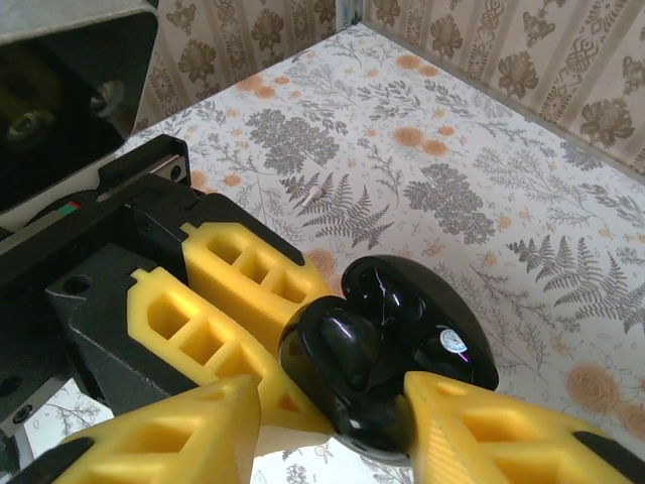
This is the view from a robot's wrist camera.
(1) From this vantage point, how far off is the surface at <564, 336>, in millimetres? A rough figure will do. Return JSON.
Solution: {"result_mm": 388}
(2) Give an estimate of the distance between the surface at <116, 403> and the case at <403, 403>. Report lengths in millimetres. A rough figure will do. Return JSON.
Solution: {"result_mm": 78}
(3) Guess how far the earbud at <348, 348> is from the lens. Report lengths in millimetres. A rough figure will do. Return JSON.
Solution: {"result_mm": 91}
